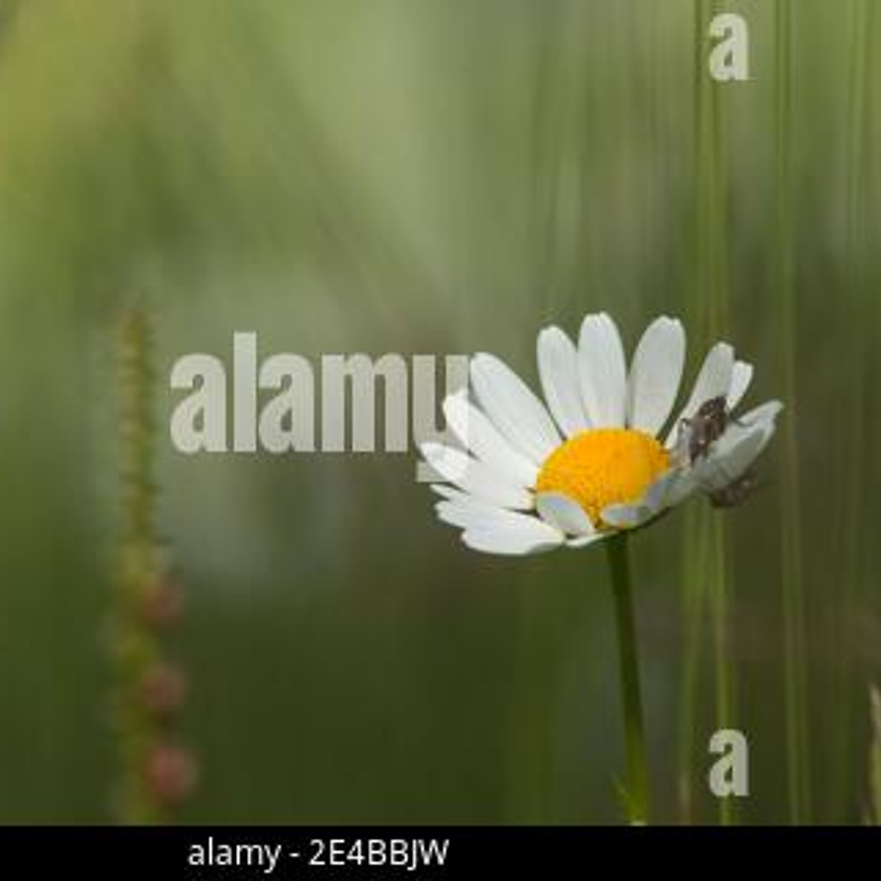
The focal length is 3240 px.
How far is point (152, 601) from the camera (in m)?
0.40
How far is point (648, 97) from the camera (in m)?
0.47
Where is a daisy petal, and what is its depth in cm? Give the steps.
Pixel: (656, 375)
Edge pixels: (642, 430), (670, 320)
Size in the image = √((670 − 642)² + (430 − 320)²) = 114 px
Physical size ≈ 1.4 cm
Distance = focal length × physical size ÷ size in the image = 3240 × 1.4 ÷ 114 = 39.8 cm
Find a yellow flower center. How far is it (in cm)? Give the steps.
Pixel: (604, 469)
Edge pixels: (535, 483), (667, 455)
Size in the image = √((667 − 535)² + (483 − 455)²) = 135 px
Physical size ≈ 1.6 cm
Distance = focal length × physical size ÷ size in the image = 3240 × 1.6 ÷ 135 = 38.4 cm
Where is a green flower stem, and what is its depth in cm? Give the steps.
Pixel: (629, 684)
Edge pixels: (618, 535), (640, 824)
Size in the image = √((640 − 618)² + (824 − 535)²) = 290 px
Physical size ≈ 3.3 cm
Distance = focal length × physical size ÷ size in the image = 3240 × 3.3 ÷ 290 = 36.9 cm
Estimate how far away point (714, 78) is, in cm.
45.9
